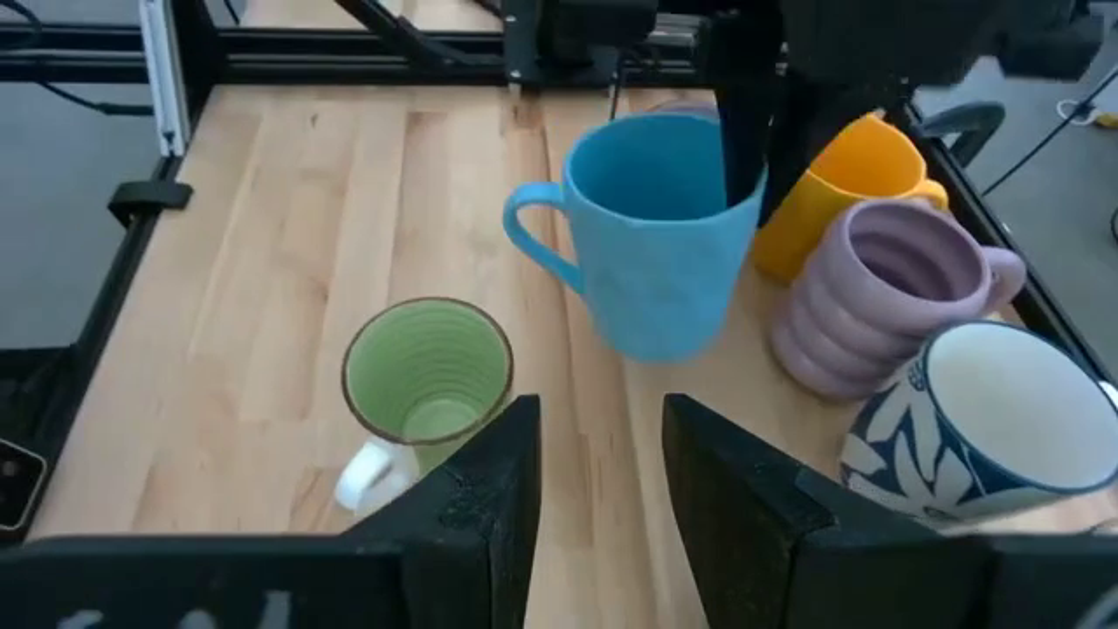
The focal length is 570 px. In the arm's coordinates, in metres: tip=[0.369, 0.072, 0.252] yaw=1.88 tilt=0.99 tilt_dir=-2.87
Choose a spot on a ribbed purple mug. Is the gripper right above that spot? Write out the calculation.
Ribbed purple mug: pixel (883, 287)
Going straight down, the gripper lands at: (546, 623)
Error right in the picture ≈ 0.164 m
Error up in the picture ≈ 0.133 m
Picture right, in the arm's axes = (cos(yaw), sin(yaw)) = (cos(1.88), sin(1.88)) = (-0.304, 0.953)
Picture up, in the arm's axes = (-sin(yaw), cos(yaw)) = (-0.953, -0.304)
Move = error right × picture right + error up × picture up = 0.164 × (-0.304, 0.953) + 0.133 × (-0.953, -0.304) = (-0.177, 0.116) m
Target = tip + move = (0.369, 0.072) + (-0.177, 0.116) = (0.192, 0.188) m
Length of the move = √((-0.177)² + 0.116²) = 0.212 m
Lined up (within 0.02 m)? 0.212 ≥ 0.02, so no
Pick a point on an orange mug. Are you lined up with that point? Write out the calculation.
Orange mug: pixel (853, 170)
Going straight down, the gripper lands at: (546, 623)
Error right in the picture ≈ 0.202 m
Error up in the picture ≈ 0.261 m
Picture right, in the arm's axes = (cos(yaw), sin(yaw)) = (cos(1.88), sin(1.88)) = (-0.304, 0.953)
Picture up, in the arm's axes = (-sin(yaw), cos(yaw)) = (-0.953, -0.304)
Move = error right × picture right + error up × picture up = 0.202 × (-0.304, 0.953) + 0.261 × (-0.953, -0.304) = (-0.310, 0.113) m
Target = tip + move = (0.369, 0.072) + (-0.310, 0.113) = (0.059, 0.185) m
Length of the move = √((-0.310)² + 0.113²) = 0.330 m
Lined up (within 0.02 m)? 0.330 ≥ 0.02, so no
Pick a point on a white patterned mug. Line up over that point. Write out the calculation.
White patterned mug: pixel (979, 420)
Going straight down, the gripper lands at: (546, 623)
Error right in the picture ≈ 0.186 m
Error up in the picture ≈ 0.061 m
Picture right, in the arm's axes = (cos(yaw), sin(yaw)) = (cos(1.88), sin(1.88)) = (-0.304, 0.953)
Picture up, in the arm's axes = (-sin(yaw), cos(yaw)) = (-0.953, -0.304)
Move = error right × picture right + error up × picture up = 0.186 × (-0.304, 0.953) + 0.061 × (-0.953, -0.304) = (-0.115, 0.159) m
Target = tip + move = (0.369, 0.072) + (-0.115, 0.159) = (0.254, 0.231) m
Length of the move = √((-0.115)² + 0.159²) = 0.196 m
Lined up before moving (within 0.02 m)? 0.196 ≥ 0.02, so no
